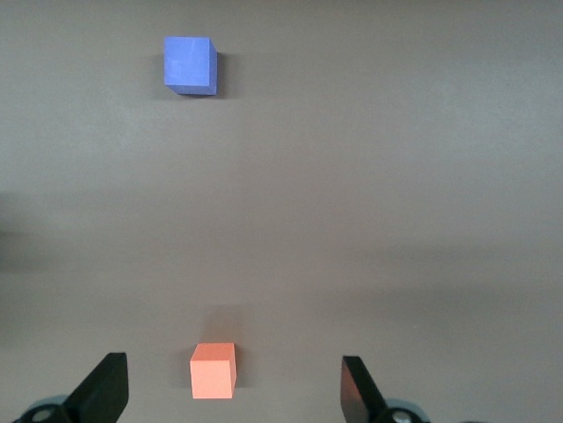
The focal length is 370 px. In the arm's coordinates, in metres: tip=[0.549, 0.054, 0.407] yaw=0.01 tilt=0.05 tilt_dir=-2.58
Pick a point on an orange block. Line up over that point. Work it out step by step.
Orange block: pixel (212, 370)
Spot straight below the gripper: (263, 230)
Error right in the picture ~ -0.076 m
Error up in the picture ~ -0.202 m
Picture right, in the arm's axes = (cos(yaw), sin(yaw)) = (cos(0.01), sin(0.01)) = (1.000, 0.010)
Picture up, in the arm's axes = (-sin(yaw), cos(yaw)) = (-0.010, 1.000)
Move = error right * picture right + error up * picture up = -0.076 * (1.000, 0.010) + (-0.202) * (-0.010, 1.000) = (-0.074, -0.203) m
Target = tip + move = (0.549, 0.054) + (-0.074, -0.203) = (0.475, -0.149) m
Length of the move = sqrt((-0.074)**2 + (-0.203)**2) = 0.216 m
Lined up to begin with (within 0.02 m)? 0.216 >= 0.02, so no
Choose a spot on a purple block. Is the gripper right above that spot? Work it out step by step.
Purple block: pixel (189, 64)
Spot straight below the gripper: (263, 230)
Error right in the picture ~ -0.093 m
Error up in the picture ~ 0.226 m
Picture right, in the arm's axes = (cos(yaw), sin(yaw)) = (cos(0.01), sin(0.01)) = (1.000, 0.010)
Picture up, in the arm's axes = (-sin(yaw), cos(yaw)) = (-0.010, 1.000)
Move = error right * picture right + error up * picture up = -0.093 * (1.000, 0.010) + 0.226 * (-0.010, 1.000) = (-0.095, 0.225) m
Target = tip + move = (0.549, 0.054) + (-0.095, 0.225) = (0.454, 0.279) m
Length of the move = sqrt((-0.095)**2 + 0.225**2) = 0.244 m
Lined up (within 0.02 m)? 0.244 >= 0.02, so no
